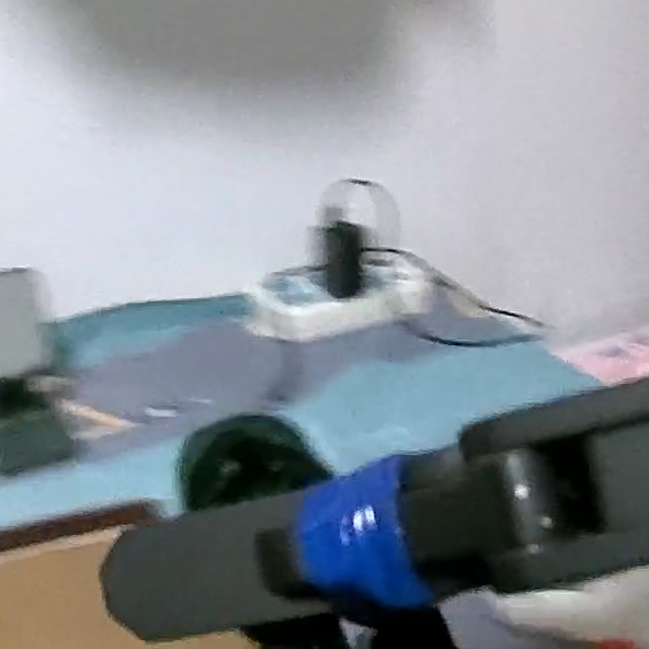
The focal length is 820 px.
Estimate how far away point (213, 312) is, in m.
0.753
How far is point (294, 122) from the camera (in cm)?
71.5
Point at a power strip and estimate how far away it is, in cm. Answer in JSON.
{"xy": [287, 305], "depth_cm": 72.3}
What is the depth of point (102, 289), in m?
0.693
